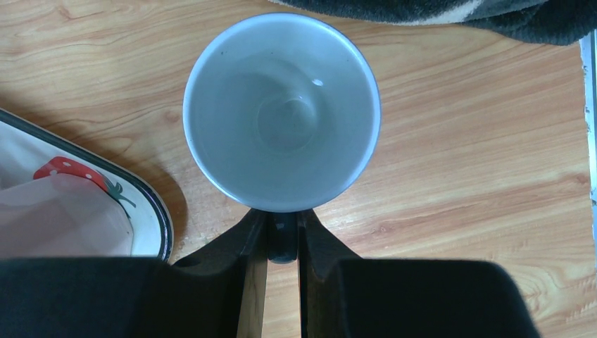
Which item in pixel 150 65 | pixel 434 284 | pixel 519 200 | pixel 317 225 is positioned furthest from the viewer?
pixel 519 200

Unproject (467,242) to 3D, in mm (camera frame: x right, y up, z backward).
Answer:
(123, -54, -216)

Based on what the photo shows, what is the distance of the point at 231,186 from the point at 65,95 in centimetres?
15.3

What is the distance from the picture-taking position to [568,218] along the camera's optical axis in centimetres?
21.4

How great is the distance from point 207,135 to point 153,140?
10.2 cm

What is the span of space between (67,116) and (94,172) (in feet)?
0.13

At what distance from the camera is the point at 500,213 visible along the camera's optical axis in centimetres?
21.2

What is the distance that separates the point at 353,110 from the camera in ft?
0.37

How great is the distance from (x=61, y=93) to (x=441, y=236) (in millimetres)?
268

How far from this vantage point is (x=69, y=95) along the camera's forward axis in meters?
0.19

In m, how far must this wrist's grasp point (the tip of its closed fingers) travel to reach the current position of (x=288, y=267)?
0.08

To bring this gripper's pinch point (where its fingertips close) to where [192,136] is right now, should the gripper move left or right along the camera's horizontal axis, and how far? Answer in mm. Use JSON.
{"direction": "left", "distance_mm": 29}

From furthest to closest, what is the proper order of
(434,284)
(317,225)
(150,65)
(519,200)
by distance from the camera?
(519,200) > (150,65) > (317,225) > (434,284)

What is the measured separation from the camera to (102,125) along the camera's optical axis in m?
0.19

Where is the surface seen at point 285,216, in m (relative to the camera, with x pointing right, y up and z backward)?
(-0.004, -0.020, -0.123)

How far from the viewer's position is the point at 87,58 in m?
0.18

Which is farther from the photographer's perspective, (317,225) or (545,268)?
(545,268)

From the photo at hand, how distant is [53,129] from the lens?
0.625ft

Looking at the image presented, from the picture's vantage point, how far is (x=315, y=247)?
0.09 metres

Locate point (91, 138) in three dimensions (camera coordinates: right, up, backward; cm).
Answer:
(-13.1, 1.8, -19.3)

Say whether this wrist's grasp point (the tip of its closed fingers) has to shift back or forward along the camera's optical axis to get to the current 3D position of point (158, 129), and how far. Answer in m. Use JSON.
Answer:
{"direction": "forward", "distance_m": 0.044}

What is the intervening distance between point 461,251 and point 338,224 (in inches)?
3.66

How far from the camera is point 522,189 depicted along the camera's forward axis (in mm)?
208

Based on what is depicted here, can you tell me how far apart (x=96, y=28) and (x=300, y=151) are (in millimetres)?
148

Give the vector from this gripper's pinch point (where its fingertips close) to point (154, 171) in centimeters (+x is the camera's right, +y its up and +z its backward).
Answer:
(-8.7, 1.7, -4.9)

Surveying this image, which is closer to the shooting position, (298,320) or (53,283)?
(53,283)

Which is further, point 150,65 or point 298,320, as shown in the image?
point 298,320
